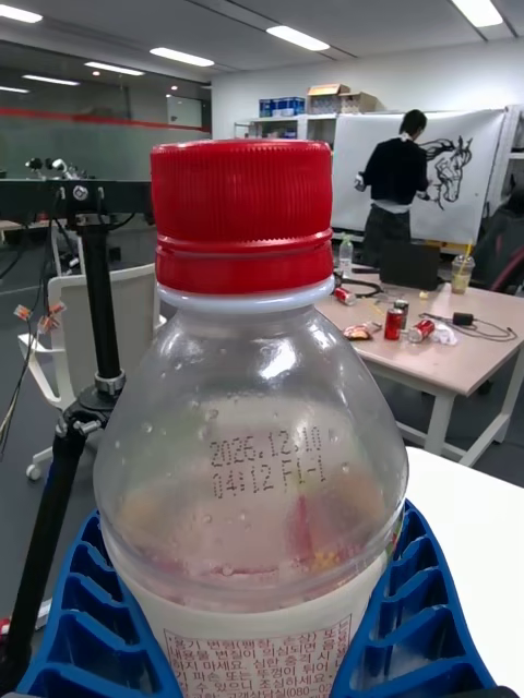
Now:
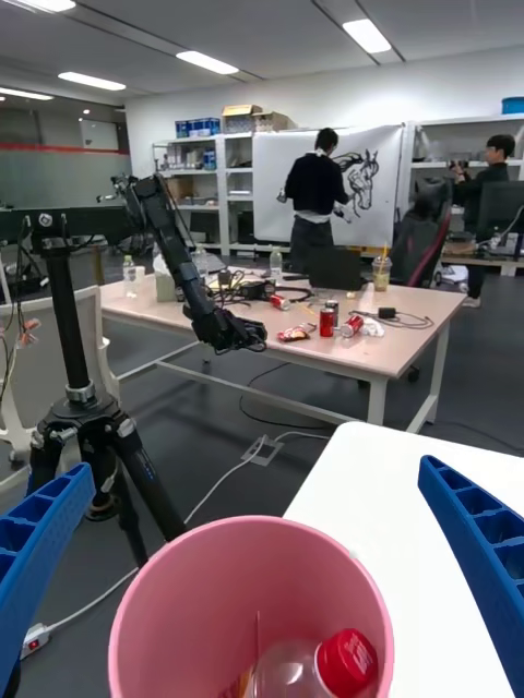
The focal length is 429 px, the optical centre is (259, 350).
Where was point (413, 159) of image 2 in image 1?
[512, 149]
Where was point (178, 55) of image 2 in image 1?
[269, 30]
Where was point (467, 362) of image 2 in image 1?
out of view
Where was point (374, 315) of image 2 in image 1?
[448, 321]
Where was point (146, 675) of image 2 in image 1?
out of view
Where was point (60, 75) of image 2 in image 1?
[152, 51]
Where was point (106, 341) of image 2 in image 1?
[163, 320]
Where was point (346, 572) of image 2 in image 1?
out of view
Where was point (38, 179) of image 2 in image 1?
[123, 153]
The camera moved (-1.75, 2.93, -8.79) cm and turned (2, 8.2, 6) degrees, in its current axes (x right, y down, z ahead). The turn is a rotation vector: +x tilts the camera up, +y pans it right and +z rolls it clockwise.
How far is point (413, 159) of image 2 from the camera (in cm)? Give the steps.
Match in image 1: (512, 149)
Lens distortion: small
Corrected for the turn = (512, 149) rotated by (-2, -8.2, -6) degrees = (413, 159)
Disparity in x = 413 - 413 = 0 px, too small to triangulate
Depth by eye ≈ 582.9 cm
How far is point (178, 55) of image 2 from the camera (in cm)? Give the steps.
Match in image 1: (269, 30)
Lens distortion: too large to triangulate
Depth by eye ≈ 546.2 cm
